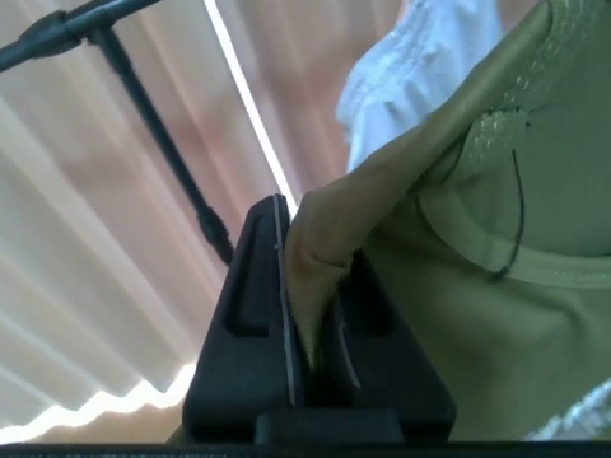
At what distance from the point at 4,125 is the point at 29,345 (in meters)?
0.685

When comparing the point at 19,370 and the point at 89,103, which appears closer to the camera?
the point at 89,103

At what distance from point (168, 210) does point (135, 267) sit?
20.1 cm

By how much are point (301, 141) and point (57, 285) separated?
70.9 centimetres

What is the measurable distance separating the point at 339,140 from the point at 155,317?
695 millimetres

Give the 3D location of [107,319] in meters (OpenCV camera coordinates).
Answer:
(-0.549, 0.253, 1.093)

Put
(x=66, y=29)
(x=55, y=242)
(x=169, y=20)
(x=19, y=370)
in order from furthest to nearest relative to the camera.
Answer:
(x=19, y=370) → (x=55, y=242) → (x=169, y=20) → (x=66, y=29)

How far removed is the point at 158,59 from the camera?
0.718 meters

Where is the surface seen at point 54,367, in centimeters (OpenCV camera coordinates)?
(-76.8, 42.3, 118.3)

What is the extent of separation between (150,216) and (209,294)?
289 mm

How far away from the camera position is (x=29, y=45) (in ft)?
1.207

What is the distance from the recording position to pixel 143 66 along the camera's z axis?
715mm

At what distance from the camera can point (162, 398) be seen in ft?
4.305

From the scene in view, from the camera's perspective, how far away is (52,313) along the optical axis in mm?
1044

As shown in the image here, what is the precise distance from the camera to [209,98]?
0.785 m

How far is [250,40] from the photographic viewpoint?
73.1 cm

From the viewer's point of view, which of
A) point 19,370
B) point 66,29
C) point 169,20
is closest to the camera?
point 66,29

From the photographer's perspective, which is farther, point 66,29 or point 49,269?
point 49,269

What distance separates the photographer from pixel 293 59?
0.764 m

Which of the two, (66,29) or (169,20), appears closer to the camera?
(66,29)

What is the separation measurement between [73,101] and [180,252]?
41.4 centimetres

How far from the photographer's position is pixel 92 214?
879 mm

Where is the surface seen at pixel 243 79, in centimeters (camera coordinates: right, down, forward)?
(-11.8, -28.2, 77.0)
